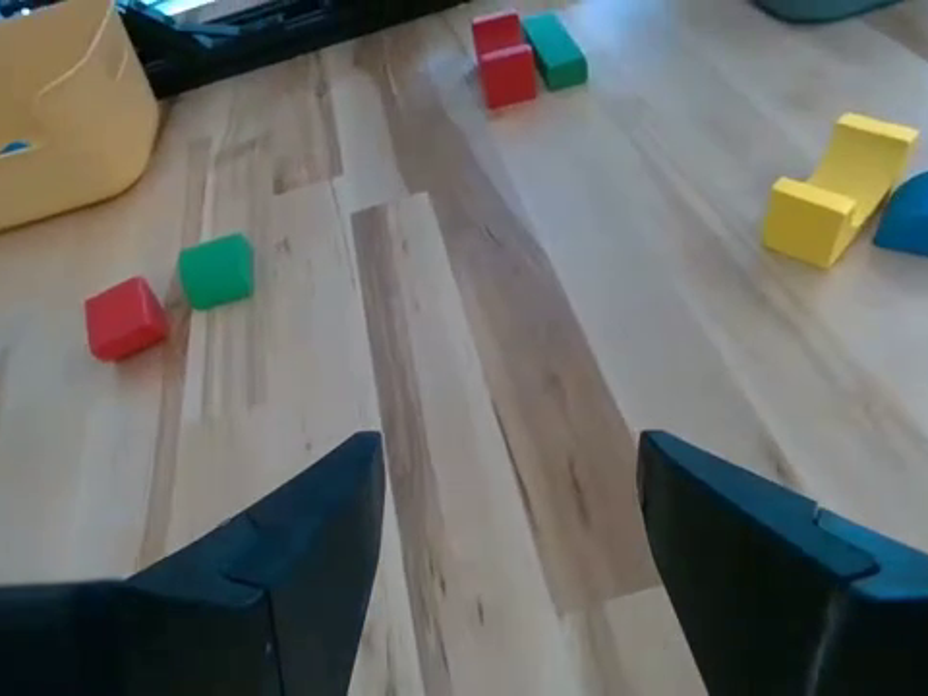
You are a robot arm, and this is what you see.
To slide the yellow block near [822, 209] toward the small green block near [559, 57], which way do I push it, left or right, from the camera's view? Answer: Left
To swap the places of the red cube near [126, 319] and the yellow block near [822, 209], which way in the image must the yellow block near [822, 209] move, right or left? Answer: Left
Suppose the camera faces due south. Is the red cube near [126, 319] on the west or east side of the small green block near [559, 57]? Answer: East
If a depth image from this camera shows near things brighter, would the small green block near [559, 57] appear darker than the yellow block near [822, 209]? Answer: Yes
